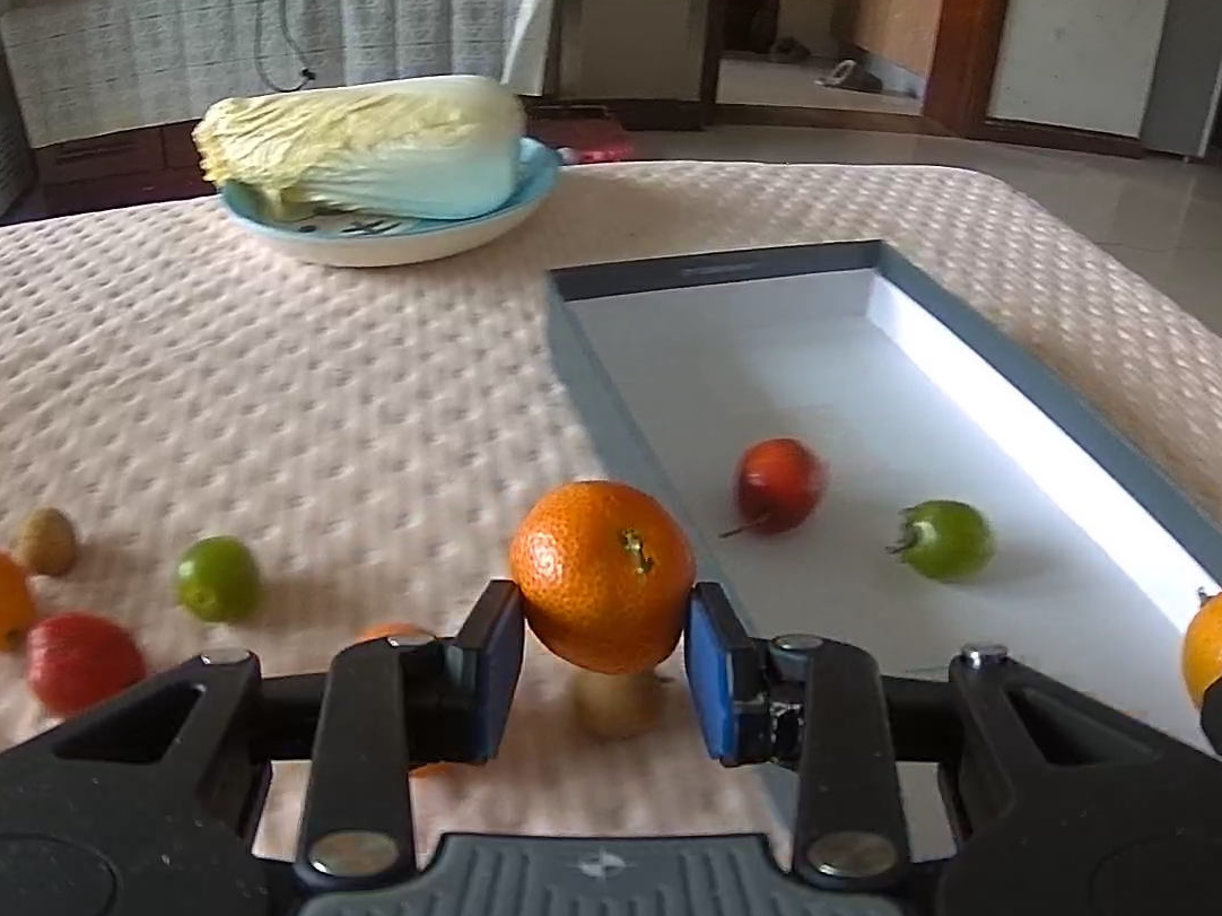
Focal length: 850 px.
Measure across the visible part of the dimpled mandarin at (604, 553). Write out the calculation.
Physical size ≈ 3.5 cm
Opposite edges: (574, 665), (623, 483)
Size in pixels = √((623 − 574)² + (665 − 483)²) = 188 px
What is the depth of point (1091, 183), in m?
2.384
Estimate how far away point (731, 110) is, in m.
2.413
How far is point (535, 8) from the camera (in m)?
1.586
